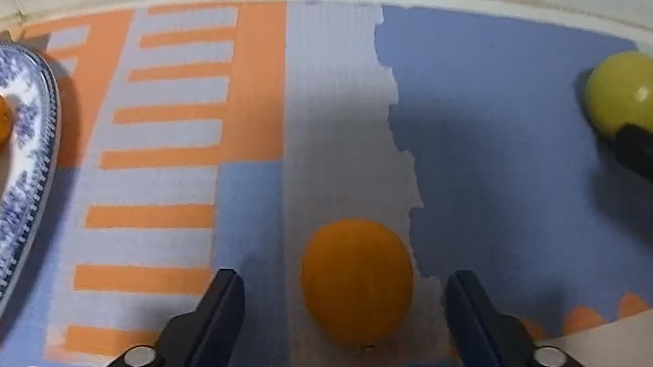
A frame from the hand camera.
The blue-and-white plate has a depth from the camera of 134 millimetres.
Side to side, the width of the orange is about 31 millimetres.
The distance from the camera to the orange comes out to 104 millimetres.
